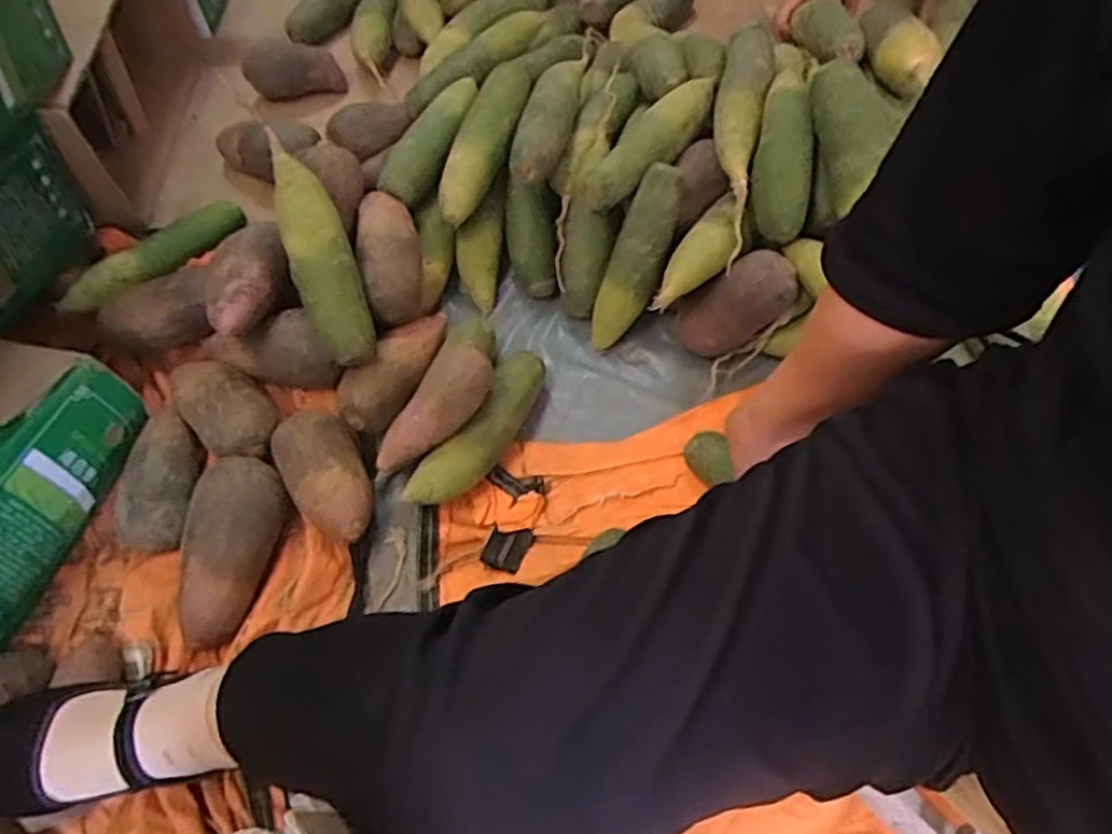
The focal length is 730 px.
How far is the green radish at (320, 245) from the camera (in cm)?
71.5
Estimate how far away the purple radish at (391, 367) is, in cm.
74.4
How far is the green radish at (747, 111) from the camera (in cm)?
77.2
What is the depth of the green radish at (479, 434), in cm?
72.4
